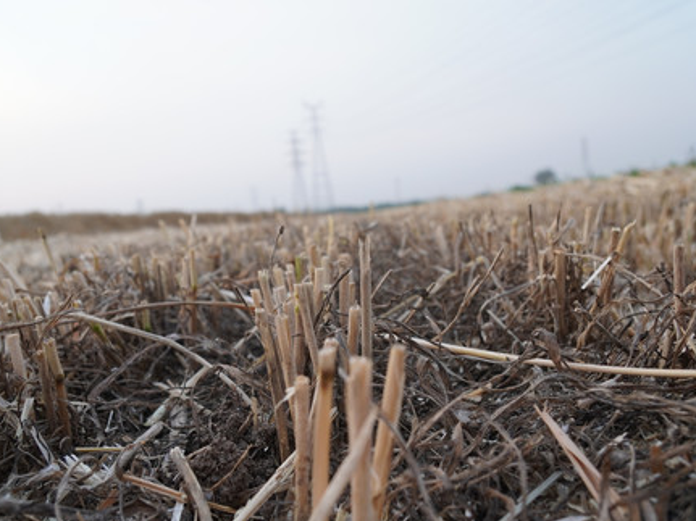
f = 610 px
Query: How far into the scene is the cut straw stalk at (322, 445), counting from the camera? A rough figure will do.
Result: Somewhere near 12 in.
